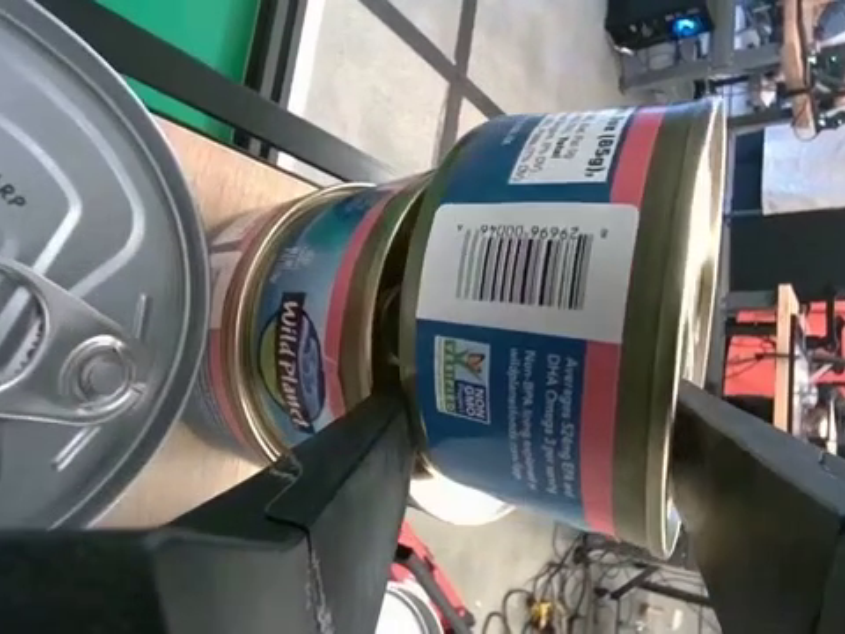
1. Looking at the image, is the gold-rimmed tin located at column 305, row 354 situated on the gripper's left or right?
left
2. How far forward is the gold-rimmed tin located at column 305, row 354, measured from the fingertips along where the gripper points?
0.8 cm
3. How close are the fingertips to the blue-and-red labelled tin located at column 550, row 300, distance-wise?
3.2 cm
